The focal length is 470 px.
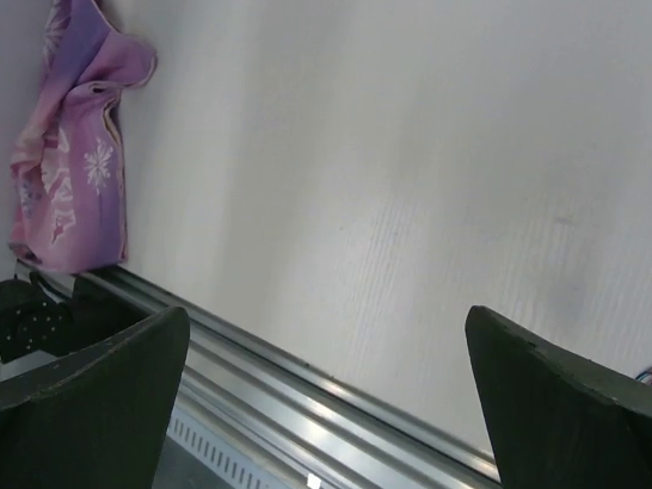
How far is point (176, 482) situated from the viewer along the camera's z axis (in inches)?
20.60

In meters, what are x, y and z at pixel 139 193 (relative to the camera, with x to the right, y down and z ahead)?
(-0.230, -0.063, 0.582)

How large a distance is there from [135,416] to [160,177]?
1.595 ft

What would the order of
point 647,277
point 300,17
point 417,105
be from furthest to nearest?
point 300,17
point 417,105
point 647,277

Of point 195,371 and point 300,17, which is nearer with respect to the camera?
point 300,17

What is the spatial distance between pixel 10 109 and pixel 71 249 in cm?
25.5

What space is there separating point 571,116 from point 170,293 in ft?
1.46

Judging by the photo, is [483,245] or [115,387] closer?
[115,387]

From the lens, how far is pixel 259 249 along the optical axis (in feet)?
1.50

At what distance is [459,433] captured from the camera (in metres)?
0.34

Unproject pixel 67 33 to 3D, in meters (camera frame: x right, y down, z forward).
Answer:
(-0.361, -0.294, 0.658)

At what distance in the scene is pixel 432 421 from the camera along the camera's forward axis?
352 mm

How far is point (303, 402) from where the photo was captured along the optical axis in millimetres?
426

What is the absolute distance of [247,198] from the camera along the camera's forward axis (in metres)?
0.47

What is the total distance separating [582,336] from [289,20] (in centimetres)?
37.1

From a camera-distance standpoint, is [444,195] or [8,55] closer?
[444,195]

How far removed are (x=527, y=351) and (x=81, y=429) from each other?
0.09 meters

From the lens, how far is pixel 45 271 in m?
0.70

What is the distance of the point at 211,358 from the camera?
0.50 m

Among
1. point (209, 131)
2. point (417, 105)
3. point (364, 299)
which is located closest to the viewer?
point (417, 105)

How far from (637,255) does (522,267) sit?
68 mm

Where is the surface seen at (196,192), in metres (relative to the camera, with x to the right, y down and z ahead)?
(-0.142, -0.057, 0.517)

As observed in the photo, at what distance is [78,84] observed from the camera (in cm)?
63.1
